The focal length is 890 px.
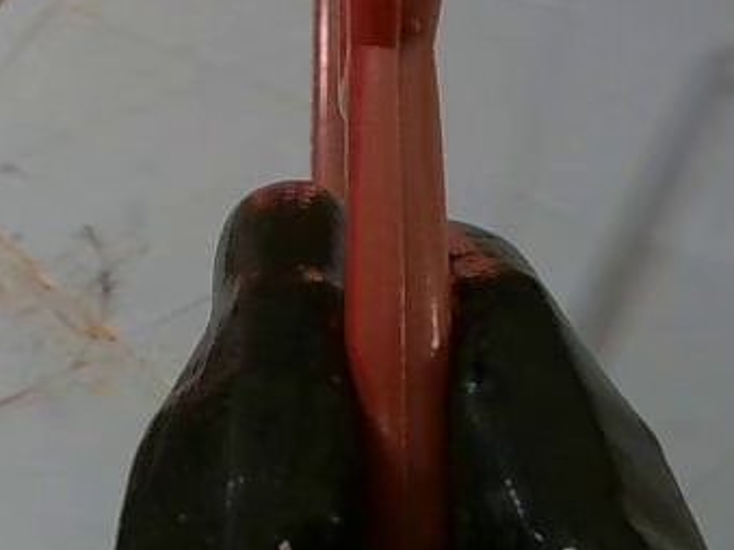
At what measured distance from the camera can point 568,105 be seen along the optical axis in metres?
0.310

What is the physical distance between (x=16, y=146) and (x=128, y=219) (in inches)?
3.01

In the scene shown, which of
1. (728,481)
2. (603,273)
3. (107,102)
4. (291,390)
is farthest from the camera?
(107,102)

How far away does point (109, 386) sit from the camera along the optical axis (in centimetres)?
23.4

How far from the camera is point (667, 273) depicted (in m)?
0.241

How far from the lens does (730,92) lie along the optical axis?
1.011ft

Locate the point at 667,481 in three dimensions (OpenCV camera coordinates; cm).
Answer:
(2.1, 1.4, 6.3)

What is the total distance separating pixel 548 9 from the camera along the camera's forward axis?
37.3 centimetres

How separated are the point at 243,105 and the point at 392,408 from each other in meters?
0.289

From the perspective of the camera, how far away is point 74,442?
22.0 cm

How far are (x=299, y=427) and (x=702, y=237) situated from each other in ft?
0.706

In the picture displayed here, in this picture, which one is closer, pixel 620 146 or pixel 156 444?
pixel 156 444

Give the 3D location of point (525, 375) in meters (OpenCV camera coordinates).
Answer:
(0.011, 0.007, 0.064)

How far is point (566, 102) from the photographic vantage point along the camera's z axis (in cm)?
31.2

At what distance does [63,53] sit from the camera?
395 mm

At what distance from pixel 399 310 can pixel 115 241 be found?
228mm

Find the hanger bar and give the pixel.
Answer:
(401,59)
